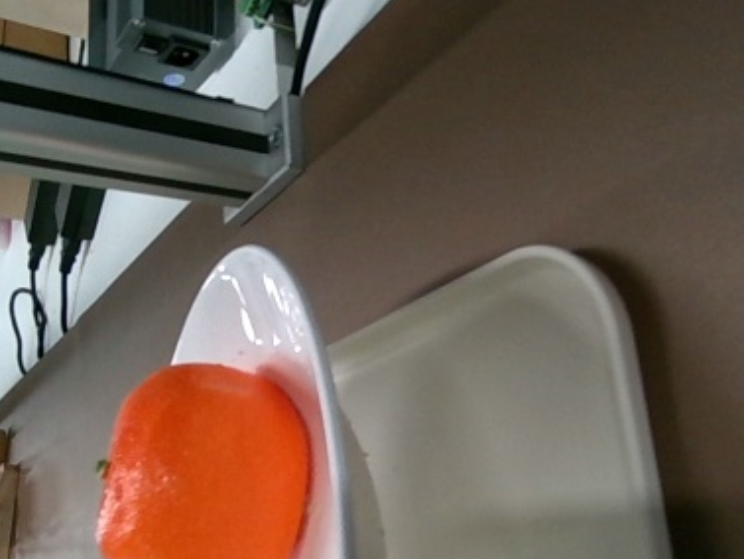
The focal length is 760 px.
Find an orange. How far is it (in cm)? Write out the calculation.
Position in the image: (205, 481)
Edge pixels: (108, 467), (306, 500)
Span in the image = sqrt((306 - 108)^2 + (500 - 467)^2) = 201 px
Actual span: about 5.3 cm
Depth = focal length * actual span / span in the image = 760 * 5.3 / 201 = 20.0 cm
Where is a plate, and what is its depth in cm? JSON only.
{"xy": [248, 323], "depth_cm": 22.5}
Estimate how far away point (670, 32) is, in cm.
19.8
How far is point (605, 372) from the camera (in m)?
0.206
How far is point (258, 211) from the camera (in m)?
0.399
